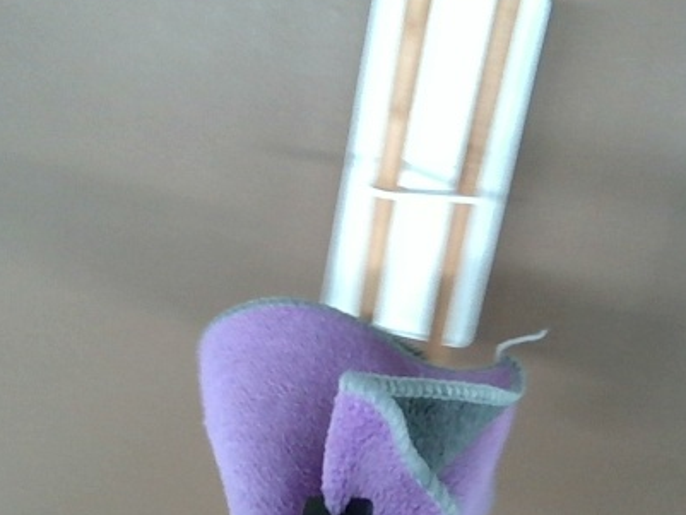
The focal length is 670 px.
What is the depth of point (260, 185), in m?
0.47
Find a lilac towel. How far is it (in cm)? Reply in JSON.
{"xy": [322, 404], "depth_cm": 23.5}
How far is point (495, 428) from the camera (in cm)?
26.4
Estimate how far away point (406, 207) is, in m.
0.45
